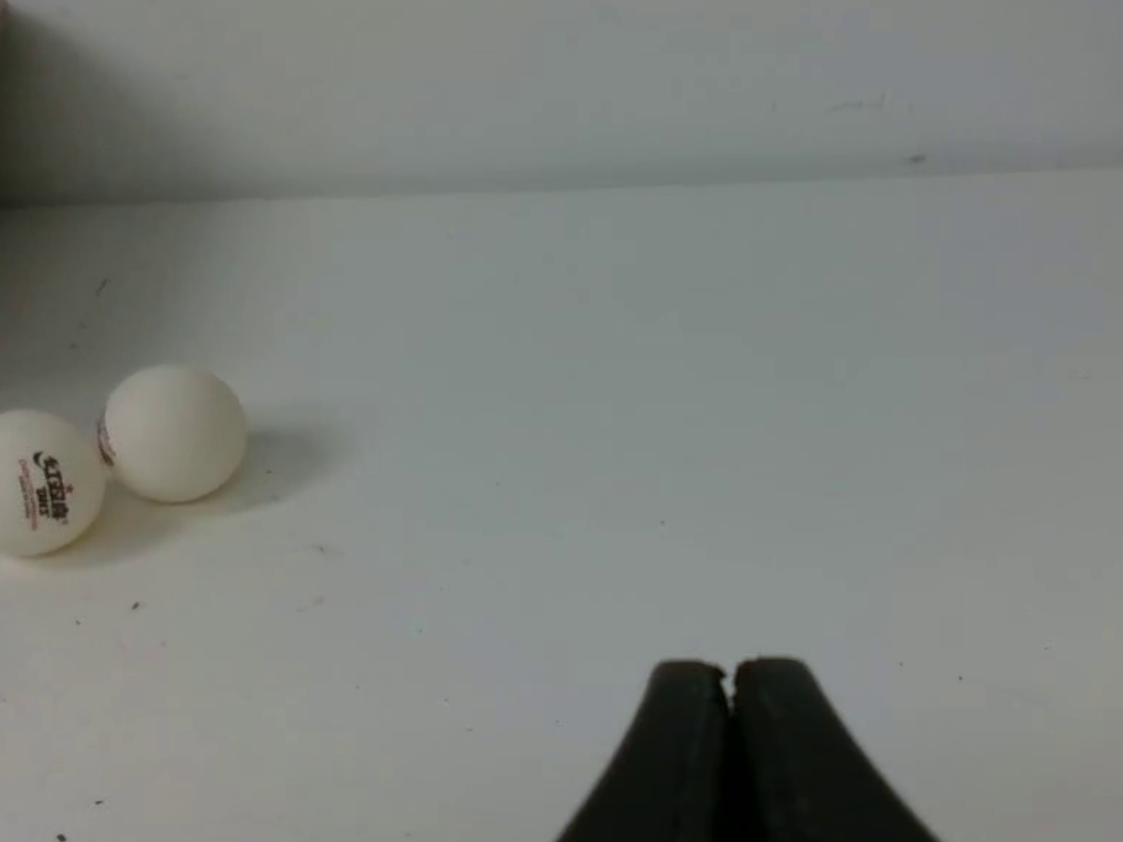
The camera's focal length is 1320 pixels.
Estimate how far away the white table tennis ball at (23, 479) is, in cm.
36.4
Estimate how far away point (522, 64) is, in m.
0.558
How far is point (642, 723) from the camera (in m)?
0.101
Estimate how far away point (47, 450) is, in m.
0.360
